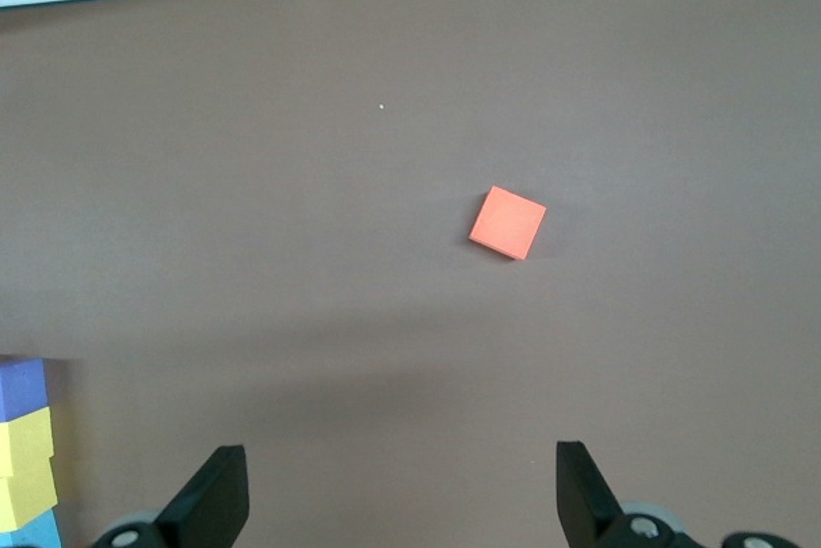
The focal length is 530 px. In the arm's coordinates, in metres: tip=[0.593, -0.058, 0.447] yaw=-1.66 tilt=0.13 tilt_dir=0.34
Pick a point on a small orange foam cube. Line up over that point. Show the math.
Small orange foam cube: pixel (508, 223)
Spot straight below the gripper: (444, 311)
Error right in the image ≈ 0.071 m
Error up in the image ≈ 0.098 m
Image right, in the arm's axes = (cos(yaw), sin(yaw)) = (cos(-1.66), sin(-1.66)) = (-0.089, -0.996)
Image up, in the arm's axes = (-sin(yaw), cos(yaw)) = (0.996, -0.089)
Move = error right * image right + error up * image up = 0.071 * (-0.089, -0.996) + 0.098 * (0.996, -0.089) = (0.091, -0.079) m
New position = tip + move = (0.593, -0.058) + (0.091, -0.079) = (0.684, -0.137) m
Distance to move = sqrt(0.091^2 + (-0.079)^2) = 0.121 m
Already lined up (within 0.02 m)? 0.121 >= 0.02, so no
